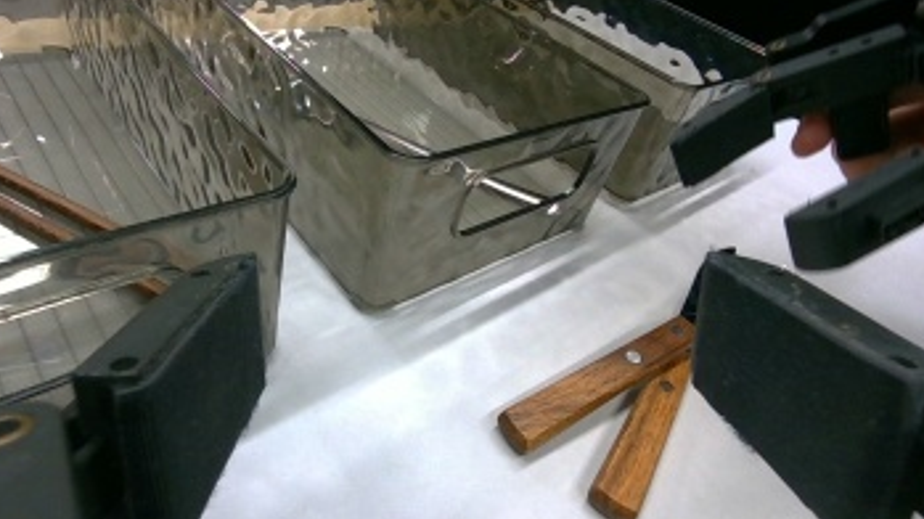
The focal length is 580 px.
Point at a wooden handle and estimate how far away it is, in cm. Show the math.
Location: (618, 488)
Edges: (624, 428), (663, 444)
Size in pixels = √((663 − 624)² + (444 − 428)²) = 42 px
True size ≈ 1.4 cm
Distance = focal length × true size / size in pixels = 580 × 1.4 / 42 = 19.3 cm
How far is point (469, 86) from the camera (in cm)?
36.7
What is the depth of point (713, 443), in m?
0.222
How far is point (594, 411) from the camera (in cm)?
22.1
